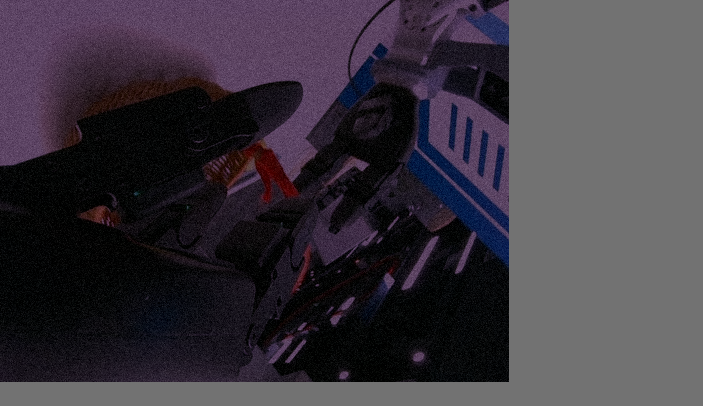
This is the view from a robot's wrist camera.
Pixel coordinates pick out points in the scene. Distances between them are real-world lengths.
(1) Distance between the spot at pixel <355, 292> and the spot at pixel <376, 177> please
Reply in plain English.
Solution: They're about 531.4 centimeters apart.
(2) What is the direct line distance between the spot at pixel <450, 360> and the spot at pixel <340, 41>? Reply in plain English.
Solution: Estimated: 360.9 centimeters.
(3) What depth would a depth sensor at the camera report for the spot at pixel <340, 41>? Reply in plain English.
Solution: I'd say 50.6 centimeters.
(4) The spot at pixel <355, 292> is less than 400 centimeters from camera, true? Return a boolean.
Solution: false
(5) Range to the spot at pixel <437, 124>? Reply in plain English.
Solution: Somewhere near 113.5 centimeters.
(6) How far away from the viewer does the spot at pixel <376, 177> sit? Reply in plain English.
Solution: Maybe 34.7 centimeters.
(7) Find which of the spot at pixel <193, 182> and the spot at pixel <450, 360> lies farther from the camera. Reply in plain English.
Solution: The spot at pixel <450, 360> is further.
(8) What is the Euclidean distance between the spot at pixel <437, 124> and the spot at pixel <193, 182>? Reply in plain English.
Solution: About 127.6 centimeters apart.
